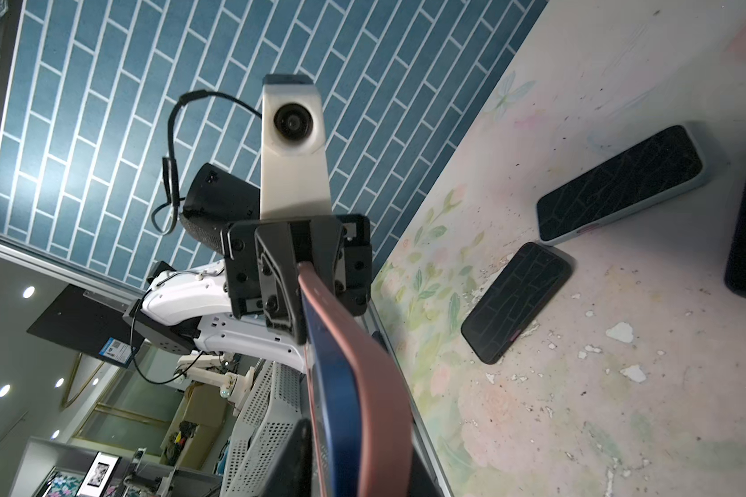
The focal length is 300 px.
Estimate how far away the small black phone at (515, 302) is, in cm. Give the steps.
True span: about 7.1 cm
Opposite edges: (492, 283), (533, 318)
Apparent span = sqrt((533 - 492)^2 + (318 - 283)^2) = 54 px
Distance = focal length * true span / apparent span = 300 * 7.1 / 54 = 39.4 cm
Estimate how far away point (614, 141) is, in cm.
36.0
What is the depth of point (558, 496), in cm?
27.0
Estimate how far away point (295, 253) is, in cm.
16.7
